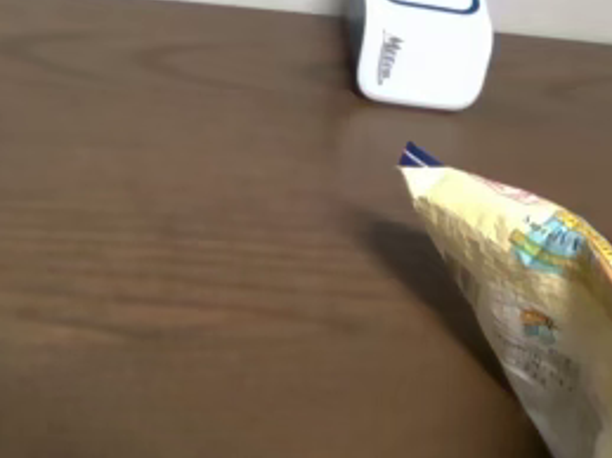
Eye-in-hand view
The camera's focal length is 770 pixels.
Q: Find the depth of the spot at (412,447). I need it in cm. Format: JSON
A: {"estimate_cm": 29.7}
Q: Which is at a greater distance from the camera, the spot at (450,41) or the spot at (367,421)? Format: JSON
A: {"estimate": "spot at (450,41)"}
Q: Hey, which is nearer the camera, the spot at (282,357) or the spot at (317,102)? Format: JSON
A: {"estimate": "spot at (282,357)"}
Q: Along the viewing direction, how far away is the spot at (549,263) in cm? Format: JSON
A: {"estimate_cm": 27.0}
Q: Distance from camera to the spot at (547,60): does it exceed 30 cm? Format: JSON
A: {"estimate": true}
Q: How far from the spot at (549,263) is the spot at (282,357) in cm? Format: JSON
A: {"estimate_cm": 11.8}
